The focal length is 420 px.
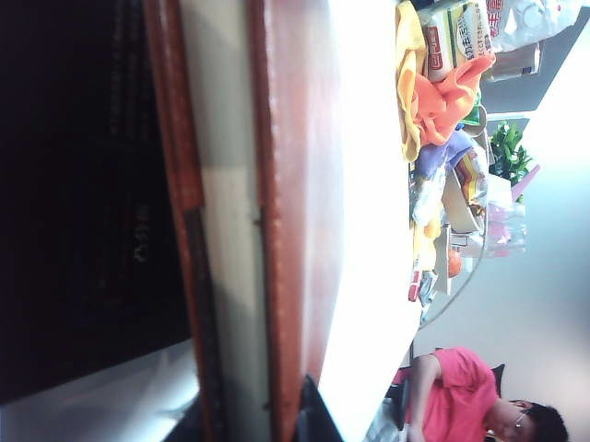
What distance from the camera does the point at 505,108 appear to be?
2049 mm

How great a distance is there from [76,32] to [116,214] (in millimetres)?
52

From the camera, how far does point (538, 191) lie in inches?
151.60

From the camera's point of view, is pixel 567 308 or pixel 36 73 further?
pixel 567 308

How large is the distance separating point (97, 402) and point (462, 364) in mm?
2049

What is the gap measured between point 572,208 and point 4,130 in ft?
14.680

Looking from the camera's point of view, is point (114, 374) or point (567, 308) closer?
point (114, 374)

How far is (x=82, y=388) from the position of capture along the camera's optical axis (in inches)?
5.79

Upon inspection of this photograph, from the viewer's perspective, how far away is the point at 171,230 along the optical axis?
0.506 feet

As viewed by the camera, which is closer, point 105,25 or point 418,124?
point 105,25

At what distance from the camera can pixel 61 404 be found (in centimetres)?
13.9

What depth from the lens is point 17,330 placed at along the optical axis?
10.5cm

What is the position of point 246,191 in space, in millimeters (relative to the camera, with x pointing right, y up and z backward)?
(-9, 5, -70)

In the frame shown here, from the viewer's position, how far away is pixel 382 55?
561mm

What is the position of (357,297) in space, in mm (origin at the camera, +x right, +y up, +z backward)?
(61, -85, -470)

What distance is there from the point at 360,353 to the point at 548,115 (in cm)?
389.2

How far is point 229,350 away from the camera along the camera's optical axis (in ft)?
0.244
